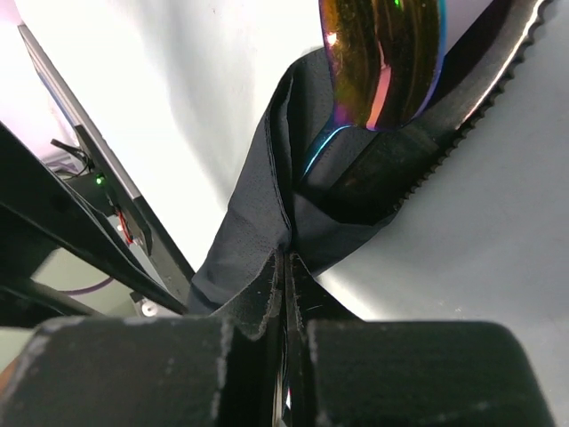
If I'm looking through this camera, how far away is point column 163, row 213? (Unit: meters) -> The depth is 0.343 m.
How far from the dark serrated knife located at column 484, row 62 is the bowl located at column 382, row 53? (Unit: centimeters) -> 2.1 cm
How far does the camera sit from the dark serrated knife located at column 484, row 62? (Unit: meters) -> About 0.071 m from the camera.
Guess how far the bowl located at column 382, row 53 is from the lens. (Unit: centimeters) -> Maybe 7.6 cm.
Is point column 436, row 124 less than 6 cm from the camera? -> no
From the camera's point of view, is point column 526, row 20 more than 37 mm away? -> yes
